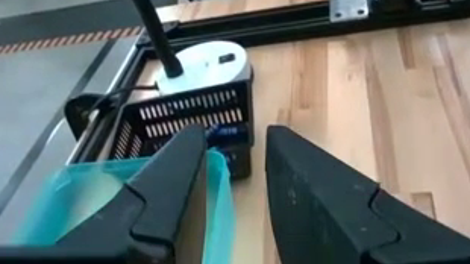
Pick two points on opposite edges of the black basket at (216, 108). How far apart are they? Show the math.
Real size ≈ 15.8 cm
Opposite edges: (119, 121), (252, 130)
Size in the image = √((252 - 119)² + (130 - 121)²) = 133 px
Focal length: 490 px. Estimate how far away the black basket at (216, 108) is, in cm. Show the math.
Distance = focal length × real size / size in the image = 490 × 15.8 / 133 = 58.2 cm
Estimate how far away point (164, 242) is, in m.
0.06
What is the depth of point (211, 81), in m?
0.61
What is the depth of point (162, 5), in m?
3.15
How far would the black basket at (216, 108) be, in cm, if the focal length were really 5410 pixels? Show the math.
Distance = focal length × real size / size in the image = 5410 × 15.8 / 133 = 642.7 cm
